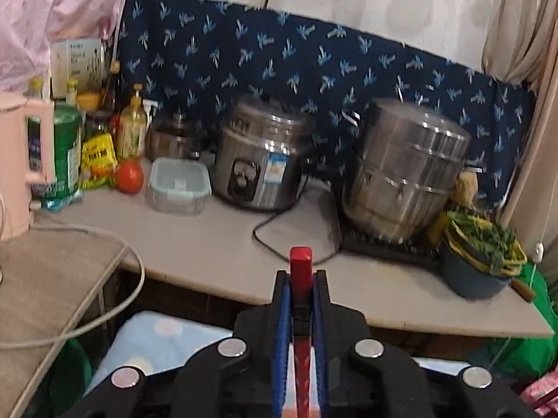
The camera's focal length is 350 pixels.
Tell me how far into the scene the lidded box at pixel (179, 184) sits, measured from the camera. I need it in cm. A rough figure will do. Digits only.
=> 79
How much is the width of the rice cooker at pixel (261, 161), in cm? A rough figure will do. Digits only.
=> 22
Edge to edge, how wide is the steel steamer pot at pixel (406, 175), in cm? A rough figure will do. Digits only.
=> 26
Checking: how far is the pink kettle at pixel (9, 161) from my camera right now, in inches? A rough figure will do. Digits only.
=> 17
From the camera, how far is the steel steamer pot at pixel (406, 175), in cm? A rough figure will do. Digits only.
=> 77
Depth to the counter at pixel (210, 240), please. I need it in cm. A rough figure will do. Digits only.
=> 74
